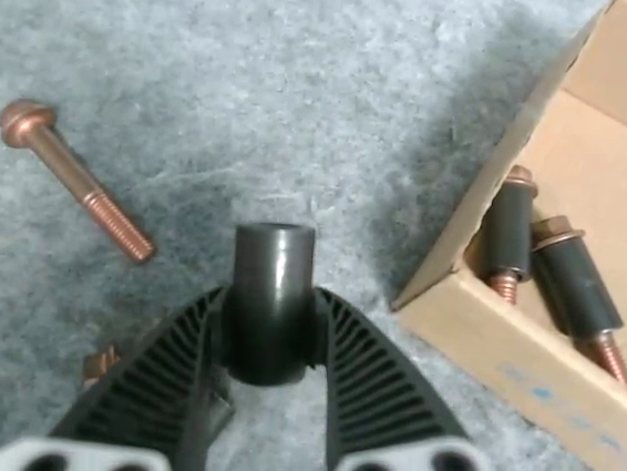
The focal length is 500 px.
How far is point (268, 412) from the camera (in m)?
0.157
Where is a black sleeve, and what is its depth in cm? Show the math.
Pixel: (273, 284)
Endpoints: (224, 304), (315, 304)
Size in pixels = 315 - 224 = 91 px
Actual size: about 2.2 cm
Depth = focal length * actual size / size in pixels = 500 * 2.2 / 91 = 12.1 cm
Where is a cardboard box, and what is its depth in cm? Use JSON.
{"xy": [517, 354], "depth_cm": 13.9}
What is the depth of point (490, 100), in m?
0.222
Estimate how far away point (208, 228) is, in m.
0.178
